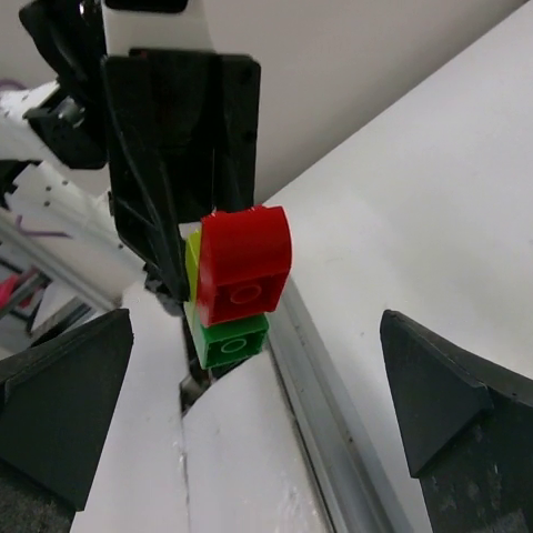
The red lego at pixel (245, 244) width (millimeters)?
34

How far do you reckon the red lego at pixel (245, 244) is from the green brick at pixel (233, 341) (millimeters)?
72

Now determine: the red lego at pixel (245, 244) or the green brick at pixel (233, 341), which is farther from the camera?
green brick

